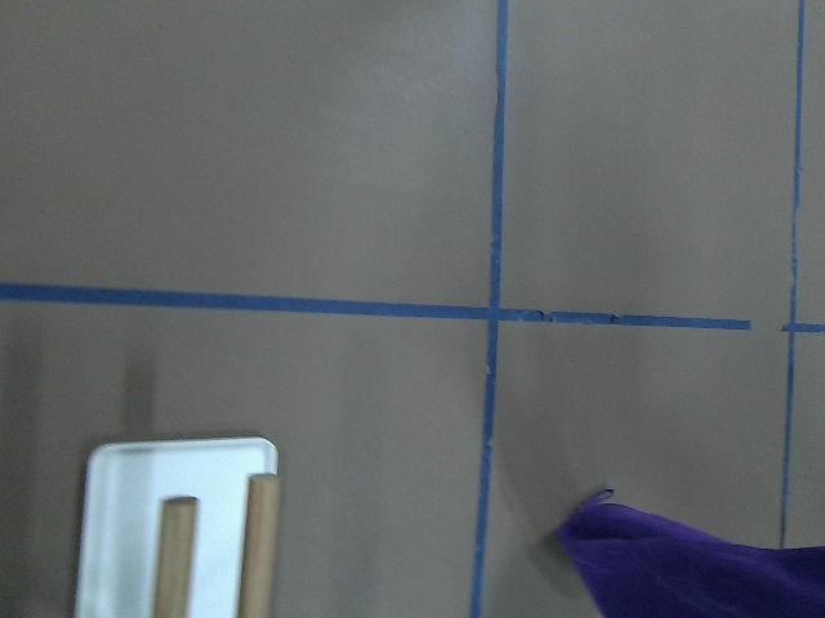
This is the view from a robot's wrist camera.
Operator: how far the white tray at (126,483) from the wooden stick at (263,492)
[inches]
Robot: 4.7
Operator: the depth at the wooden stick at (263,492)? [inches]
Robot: 11.5
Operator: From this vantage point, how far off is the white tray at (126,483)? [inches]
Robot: 14.1
